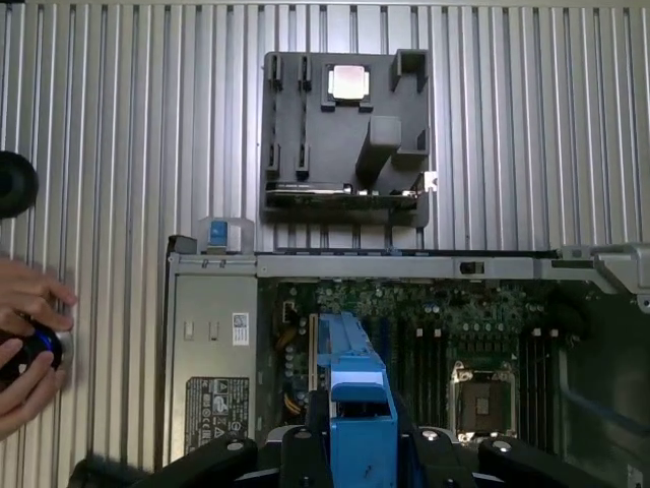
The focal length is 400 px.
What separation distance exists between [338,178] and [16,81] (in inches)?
16.90

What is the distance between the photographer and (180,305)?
0.318 meters

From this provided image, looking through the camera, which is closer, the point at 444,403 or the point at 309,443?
the point at 309,443

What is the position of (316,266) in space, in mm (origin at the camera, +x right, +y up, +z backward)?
(-6, -14, -318)

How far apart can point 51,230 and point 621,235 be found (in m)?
0.709

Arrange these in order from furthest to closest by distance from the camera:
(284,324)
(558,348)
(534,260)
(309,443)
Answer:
(558,348) > (284,324) > (534,260) > (309,443)

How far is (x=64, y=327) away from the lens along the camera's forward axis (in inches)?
18.63

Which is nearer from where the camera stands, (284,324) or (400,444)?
(400,444)

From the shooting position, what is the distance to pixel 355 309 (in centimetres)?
46.5

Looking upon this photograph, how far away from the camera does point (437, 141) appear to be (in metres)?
0.502

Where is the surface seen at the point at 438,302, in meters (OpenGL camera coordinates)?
(0.133, -0.063, -0.467)

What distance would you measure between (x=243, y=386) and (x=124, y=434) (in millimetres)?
261

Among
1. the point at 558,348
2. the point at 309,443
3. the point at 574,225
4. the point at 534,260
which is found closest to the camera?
the point at 309,443

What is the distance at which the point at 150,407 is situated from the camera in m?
0.473

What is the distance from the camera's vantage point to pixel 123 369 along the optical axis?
0.476 m

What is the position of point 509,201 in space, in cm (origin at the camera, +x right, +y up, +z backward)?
(23.2, 5.9, -49.9)

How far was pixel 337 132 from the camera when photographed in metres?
0.492

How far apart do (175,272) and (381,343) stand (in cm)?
25.2

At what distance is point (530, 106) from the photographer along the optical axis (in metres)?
0.507

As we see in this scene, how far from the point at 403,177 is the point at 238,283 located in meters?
0.260

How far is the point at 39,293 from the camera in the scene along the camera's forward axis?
451 mm

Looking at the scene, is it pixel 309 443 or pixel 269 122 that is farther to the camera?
pixel 269 122

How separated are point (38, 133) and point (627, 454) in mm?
739
